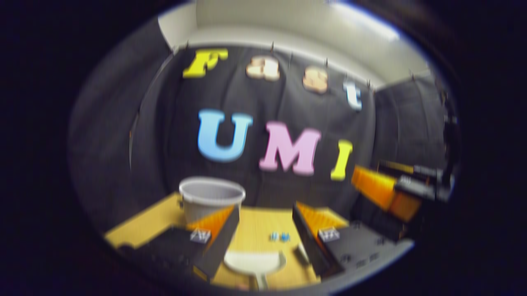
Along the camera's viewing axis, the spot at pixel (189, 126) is 64.2 cm out.
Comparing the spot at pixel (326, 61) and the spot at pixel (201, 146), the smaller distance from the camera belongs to the spot at pixel (201, 146).
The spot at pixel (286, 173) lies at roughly 76.2 cm from the camera.
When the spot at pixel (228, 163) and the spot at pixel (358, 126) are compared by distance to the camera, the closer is the spot at pixel (228, 163).
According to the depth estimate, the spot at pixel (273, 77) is 70.8 cm from the camera.
